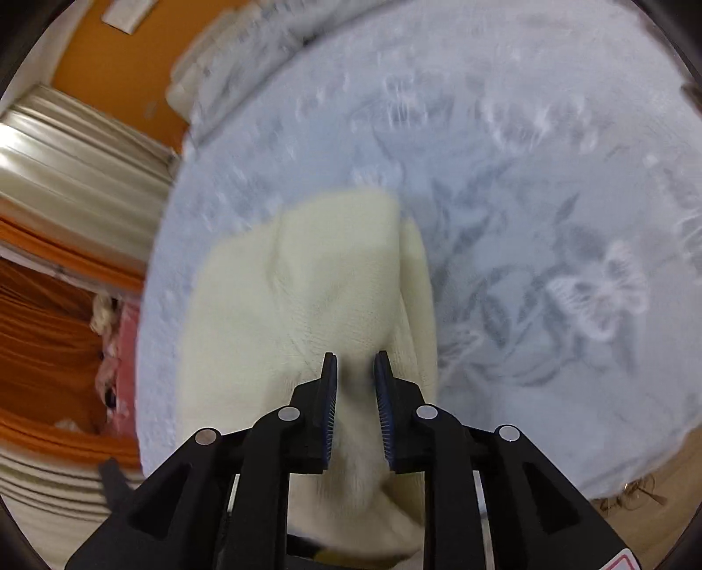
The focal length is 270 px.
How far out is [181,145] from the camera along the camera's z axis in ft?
4.922

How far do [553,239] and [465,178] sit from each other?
8.6cm

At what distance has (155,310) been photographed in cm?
56.8

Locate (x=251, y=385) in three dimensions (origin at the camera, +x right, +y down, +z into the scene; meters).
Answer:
(-0.066, 0.059, 0.163)

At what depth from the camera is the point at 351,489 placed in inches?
4.23

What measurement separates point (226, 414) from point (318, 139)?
1.150 feet

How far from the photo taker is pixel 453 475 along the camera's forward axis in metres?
0.053

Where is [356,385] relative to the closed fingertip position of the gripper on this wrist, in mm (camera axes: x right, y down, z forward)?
(1, 8, 1)

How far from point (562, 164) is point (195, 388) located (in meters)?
0.339

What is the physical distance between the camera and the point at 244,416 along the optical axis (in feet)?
0.511

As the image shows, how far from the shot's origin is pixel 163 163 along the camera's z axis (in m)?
1.682

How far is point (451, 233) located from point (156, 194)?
213.5 centimetres

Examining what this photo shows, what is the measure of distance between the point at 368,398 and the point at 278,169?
0.364 metres

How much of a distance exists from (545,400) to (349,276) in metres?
0.137

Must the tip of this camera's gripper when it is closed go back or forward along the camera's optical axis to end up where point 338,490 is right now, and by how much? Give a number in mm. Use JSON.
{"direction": "back", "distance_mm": 21}

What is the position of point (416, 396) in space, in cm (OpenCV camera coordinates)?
(2.3, 3.6, 9.1)

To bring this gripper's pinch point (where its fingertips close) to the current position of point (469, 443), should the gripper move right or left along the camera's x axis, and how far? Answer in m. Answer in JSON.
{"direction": "right", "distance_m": 0.035}

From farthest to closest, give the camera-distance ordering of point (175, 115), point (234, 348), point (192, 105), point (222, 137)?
1. point (175, 115)
2. point (192, 105)
3. point (222, 137)
4. point (234, 348)

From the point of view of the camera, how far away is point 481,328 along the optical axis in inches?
6.04

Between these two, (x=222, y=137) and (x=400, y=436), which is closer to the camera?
(x=400, y=436)

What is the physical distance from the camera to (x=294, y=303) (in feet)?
0.557

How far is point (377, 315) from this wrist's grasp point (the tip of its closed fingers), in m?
0.031

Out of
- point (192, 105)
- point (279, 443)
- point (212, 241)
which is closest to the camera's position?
point (279, 443)

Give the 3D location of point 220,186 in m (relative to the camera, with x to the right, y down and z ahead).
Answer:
(-0.294, -0.245, 0.524)

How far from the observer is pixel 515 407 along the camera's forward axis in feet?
0.414

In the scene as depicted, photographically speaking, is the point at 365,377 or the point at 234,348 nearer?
the point at 365,377
